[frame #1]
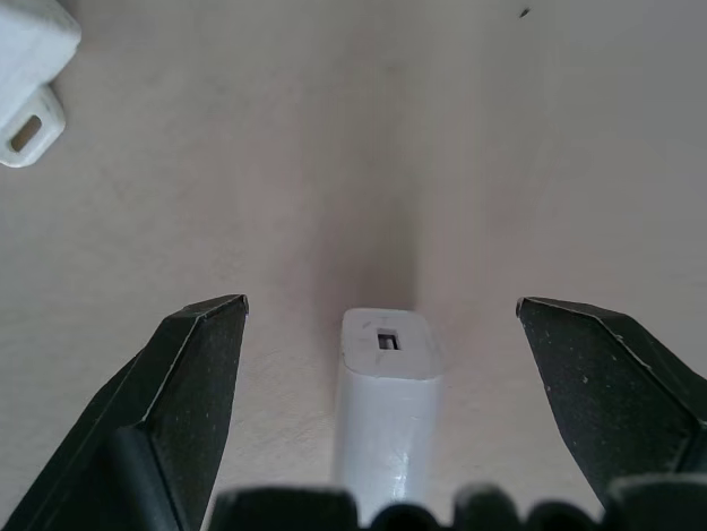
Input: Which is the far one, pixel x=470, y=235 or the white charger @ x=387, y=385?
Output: Pixel x=470, y=235, it's more distant.
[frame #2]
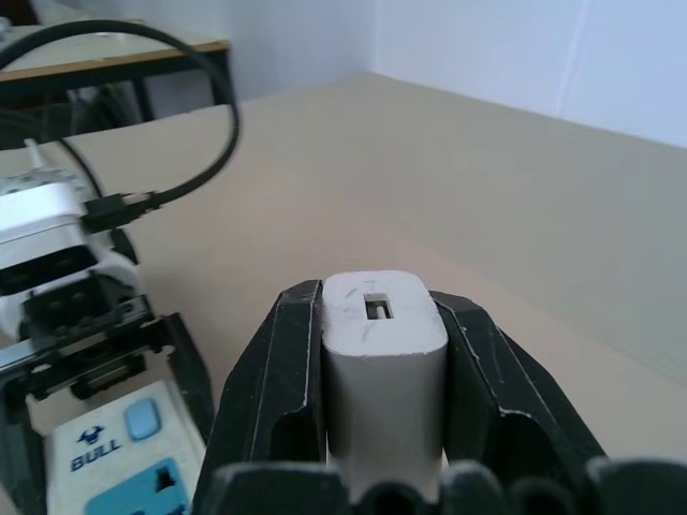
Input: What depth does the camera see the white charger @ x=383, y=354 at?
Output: Depth: 69 mm.
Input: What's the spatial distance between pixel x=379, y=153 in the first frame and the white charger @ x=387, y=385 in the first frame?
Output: It comes to 67 mm.
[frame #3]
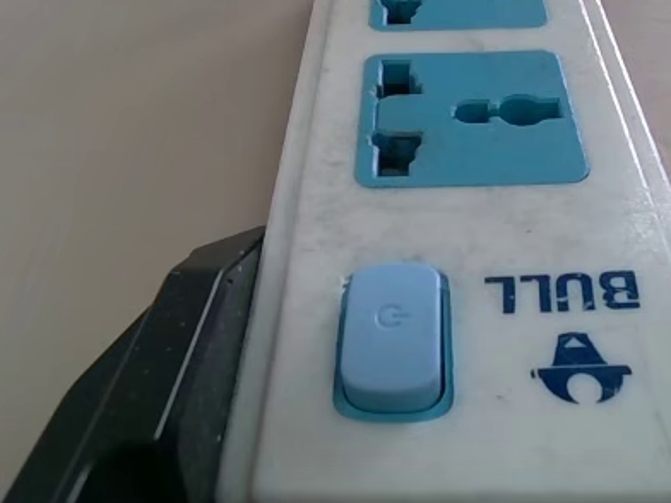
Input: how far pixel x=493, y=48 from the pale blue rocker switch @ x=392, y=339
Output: Around 61 mm, point to point.
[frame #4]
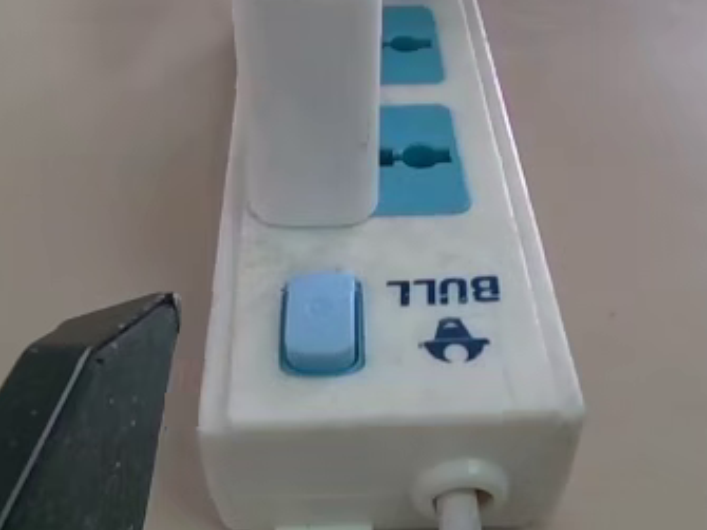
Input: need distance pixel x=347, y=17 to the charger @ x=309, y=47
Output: The distance is about 7 mm.
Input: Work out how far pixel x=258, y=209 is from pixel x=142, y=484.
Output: 66 mm
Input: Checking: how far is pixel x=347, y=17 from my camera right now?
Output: I'd estimate 120 mm.
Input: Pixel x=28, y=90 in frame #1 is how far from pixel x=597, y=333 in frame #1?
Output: My estimate is 138 mm.
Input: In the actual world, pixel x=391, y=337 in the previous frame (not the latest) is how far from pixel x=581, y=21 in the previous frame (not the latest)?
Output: About 77 mm apart.
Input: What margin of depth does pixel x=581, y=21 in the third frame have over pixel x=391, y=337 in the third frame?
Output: About 43 mm.
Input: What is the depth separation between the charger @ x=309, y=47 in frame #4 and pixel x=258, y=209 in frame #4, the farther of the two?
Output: By about 24 mm.
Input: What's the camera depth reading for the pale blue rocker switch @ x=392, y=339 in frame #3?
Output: Roughly 73 mm from the viewpoint.
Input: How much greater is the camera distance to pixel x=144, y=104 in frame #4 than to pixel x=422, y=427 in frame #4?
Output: Pixel x=144, y=104 in frame #4 is 111 mm farther back.
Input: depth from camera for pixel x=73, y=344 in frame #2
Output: Looks like 194 mm.
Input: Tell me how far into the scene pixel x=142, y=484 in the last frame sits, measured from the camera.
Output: Around 91 mm.
